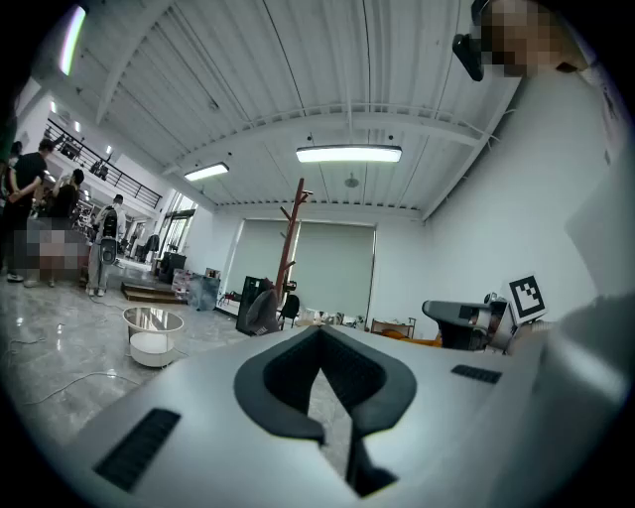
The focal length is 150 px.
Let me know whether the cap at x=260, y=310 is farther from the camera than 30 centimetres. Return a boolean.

True

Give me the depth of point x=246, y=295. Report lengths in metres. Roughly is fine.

2.55

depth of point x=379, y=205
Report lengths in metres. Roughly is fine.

2.97

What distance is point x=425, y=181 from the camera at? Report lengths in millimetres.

1970

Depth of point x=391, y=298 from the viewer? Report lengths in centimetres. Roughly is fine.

261

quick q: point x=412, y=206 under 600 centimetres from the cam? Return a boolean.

True

